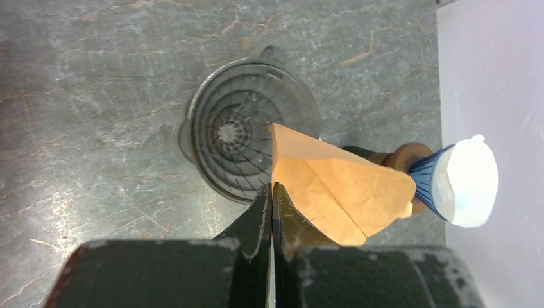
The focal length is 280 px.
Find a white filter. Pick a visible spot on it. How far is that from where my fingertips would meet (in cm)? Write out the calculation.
Where the fingertips would meet: at (273, 189), depth: about 14.9 cm
White filter: at (465, 176), depth: about 30.6 cm
Ahead = object depth - fingertip depth = 30.6 - 14.9 = 15.7 cm
Right of the fingertips: about 21.3 cm
Down from the fingertips: about 0.6 cm
Distance = sqrt(ahead^2 + right^2 + down^2) = sqrt(15.7^2 + 21.3^2 + 0.6^2) = 26.5 cm
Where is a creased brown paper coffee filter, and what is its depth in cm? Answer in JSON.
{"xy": [350, 194], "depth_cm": 16.7}
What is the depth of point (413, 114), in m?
0.594
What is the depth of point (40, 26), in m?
0.302
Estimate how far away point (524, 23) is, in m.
0.527
